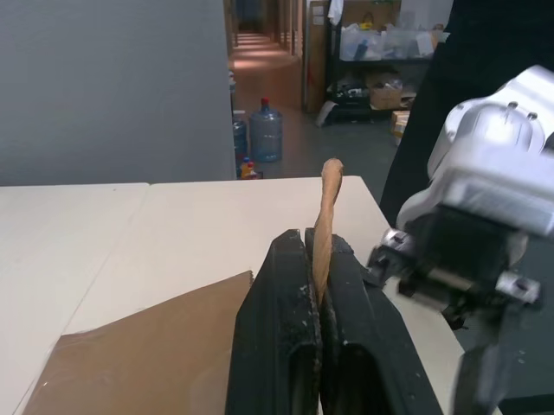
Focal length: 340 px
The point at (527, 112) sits 20 cm from the camera.
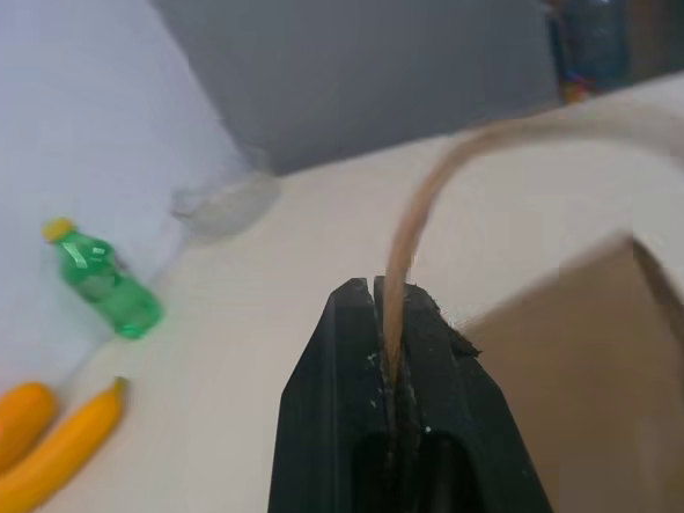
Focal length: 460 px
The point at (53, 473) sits 39 cm from the camera.
